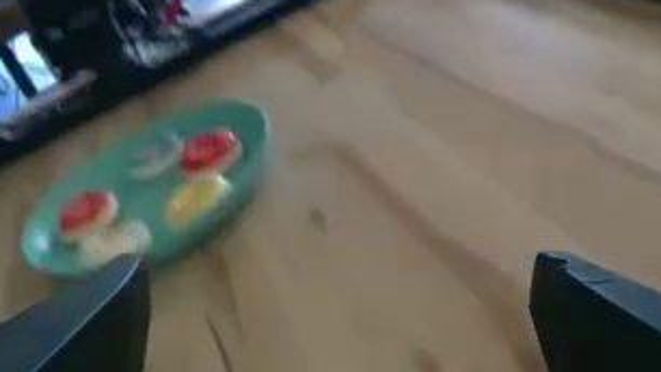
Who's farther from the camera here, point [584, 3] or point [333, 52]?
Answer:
That would be point [333, 52].
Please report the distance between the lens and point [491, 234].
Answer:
36 centimeters.
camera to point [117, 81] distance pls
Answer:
It's about 72 centimeters away.
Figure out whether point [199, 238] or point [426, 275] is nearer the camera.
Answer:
Should be point [426, 275].
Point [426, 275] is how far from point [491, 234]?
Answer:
Roughly 4 centimeters.
